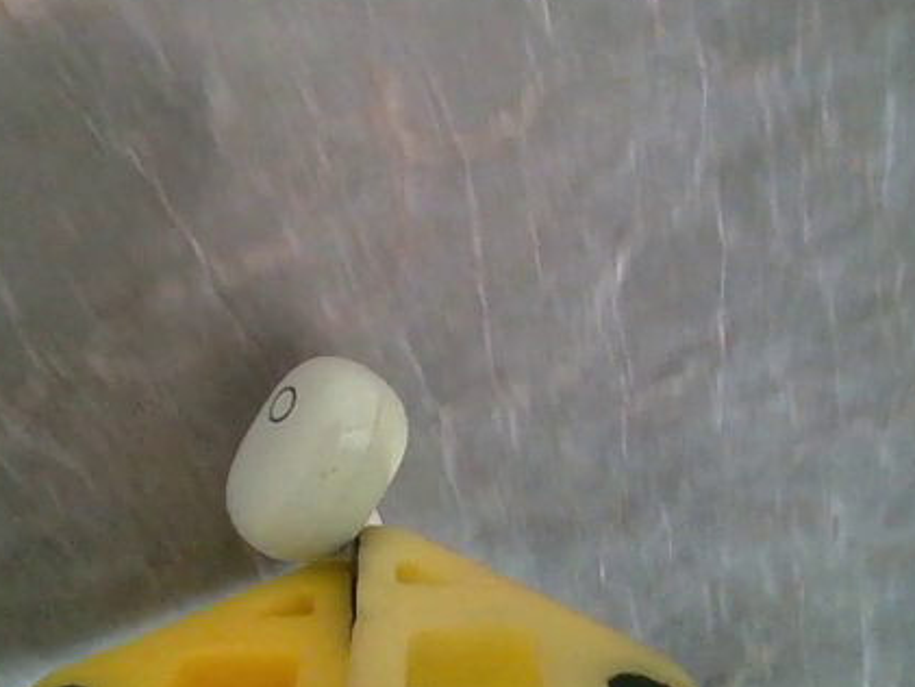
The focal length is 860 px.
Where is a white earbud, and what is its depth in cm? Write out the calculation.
Position in the image: (318, 457)
Endpoints: (270, 555), (364, 366)
Apparent size = √((364 − 270)² + (555 − 366)²) = 211 px
True size ≈ 2.1 cm
Depth = focal length × true size ÷ apparent size = 860 × 2.1 ÷ 211 = 8.6 cm
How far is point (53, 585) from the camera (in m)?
0.095
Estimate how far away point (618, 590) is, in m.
0.120
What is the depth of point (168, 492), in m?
0.098
